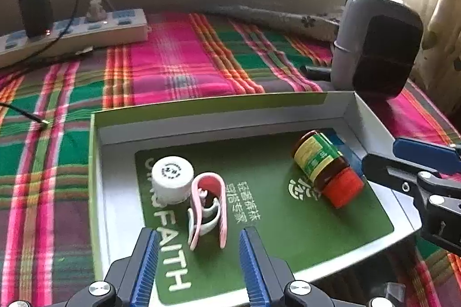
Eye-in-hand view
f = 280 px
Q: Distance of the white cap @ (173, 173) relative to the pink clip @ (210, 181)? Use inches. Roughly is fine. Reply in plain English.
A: The pink clip @ (210, 181) and the white cap @ (173, 173) are 1 inch apart.
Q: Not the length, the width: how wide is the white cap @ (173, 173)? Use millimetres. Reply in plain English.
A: The breadth of the white cap @ (173, 173) is about 26 millimetres.
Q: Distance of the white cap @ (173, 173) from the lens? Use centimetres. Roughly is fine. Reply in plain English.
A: From where the picture was taken, the white cap @ (173, 173) is about 18 centimetres away.
